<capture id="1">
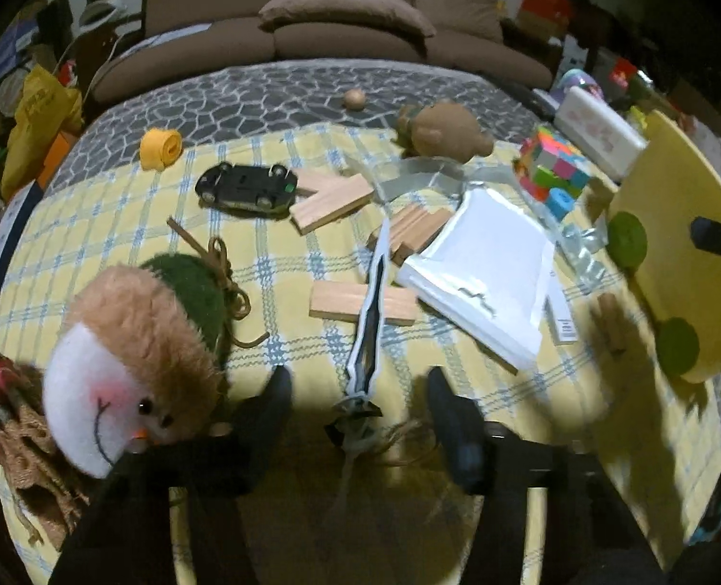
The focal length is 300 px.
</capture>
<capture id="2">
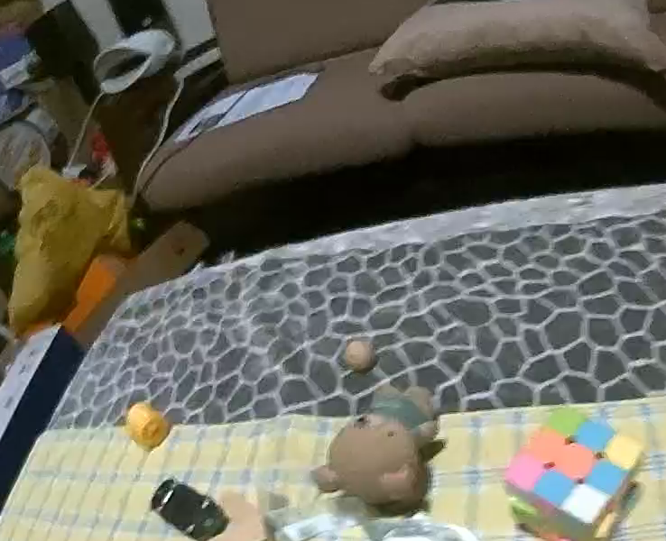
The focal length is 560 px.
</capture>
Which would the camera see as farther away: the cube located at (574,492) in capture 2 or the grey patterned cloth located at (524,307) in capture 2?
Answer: The grey patterned cloth
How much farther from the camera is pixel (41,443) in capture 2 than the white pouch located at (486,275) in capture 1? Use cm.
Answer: 36.2 cm
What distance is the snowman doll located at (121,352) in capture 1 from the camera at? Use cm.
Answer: 6.0 cm
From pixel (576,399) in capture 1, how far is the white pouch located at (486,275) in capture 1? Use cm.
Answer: 9.9 cm
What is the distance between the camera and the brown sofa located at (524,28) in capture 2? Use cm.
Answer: 85.0 cm
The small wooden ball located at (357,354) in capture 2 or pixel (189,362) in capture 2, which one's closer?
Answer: The small wooden ball located at (357,354) in capture 2
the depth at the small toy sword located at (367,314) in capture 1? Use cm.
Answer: 13.4 cm
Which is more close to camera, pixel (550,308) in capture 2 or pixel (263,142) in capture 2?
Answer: Pixel (550,308) in capture 2
